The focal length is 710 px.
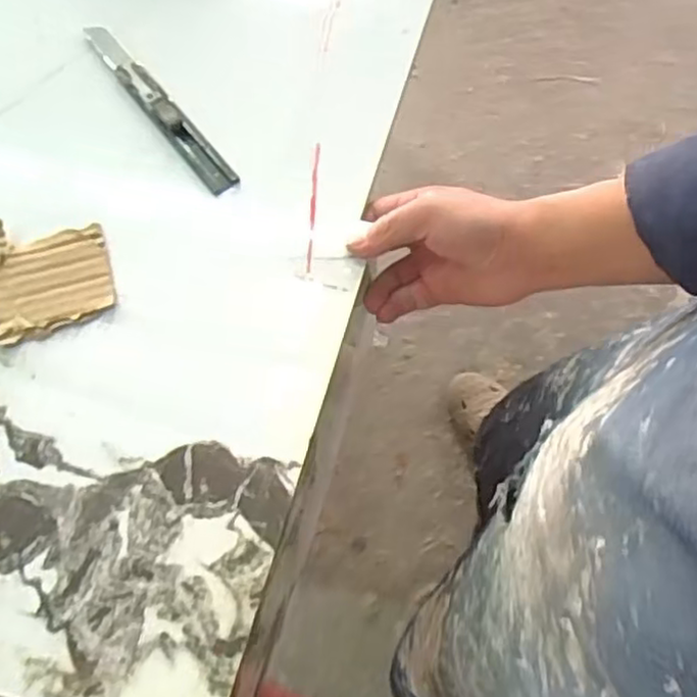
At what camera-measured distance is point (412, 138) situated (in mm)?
1653

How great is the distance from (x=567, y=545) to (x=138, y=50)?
469 mm

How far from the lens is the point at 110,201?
488mm

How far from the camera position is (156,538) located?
0.406 metres

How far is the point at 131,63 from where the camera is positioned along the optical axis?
0.542 m

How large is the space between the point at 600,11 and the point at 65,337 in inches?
76.56

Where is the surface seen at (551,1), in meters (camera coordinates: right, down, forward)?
(0.574, -0.983, 1.905)

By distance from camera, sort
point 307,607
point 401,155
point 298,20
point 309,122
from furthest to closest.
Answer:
1. point 401,155
2. point 307,607
3. point 298,20
4. point 309,122

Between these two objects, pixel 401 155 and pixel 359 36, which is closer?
pixel 359 36

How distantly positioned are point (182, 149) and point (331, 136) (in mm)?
107

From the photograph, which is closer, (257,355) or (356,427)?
(257,355)

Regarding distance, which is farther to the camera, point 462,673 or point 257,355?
point 462,673

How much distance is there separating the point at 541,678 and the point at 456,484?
0.938 metres

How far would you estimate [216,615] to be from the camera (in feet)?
1.275

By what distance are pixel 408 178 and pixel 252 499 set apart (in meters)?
1.276

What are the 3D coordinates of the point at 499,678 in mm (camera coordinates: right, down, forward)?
(97, 208, 463)

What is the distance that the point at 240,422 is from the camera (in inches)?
16.99

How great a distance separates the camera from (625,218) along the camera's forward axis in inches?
15.92

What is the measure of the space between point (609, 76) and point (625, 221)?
1.622 meters

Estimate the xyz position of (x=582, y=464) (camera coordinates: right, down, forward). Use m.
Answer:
(0.108, 0.053, 0.326)

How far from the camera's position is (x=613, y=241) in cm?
41.3

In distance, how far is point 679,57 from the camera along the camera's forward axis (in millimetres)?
1845

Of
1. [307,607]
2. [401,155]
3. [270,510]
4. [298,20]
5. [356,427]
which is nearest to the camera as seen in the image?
[270,510]
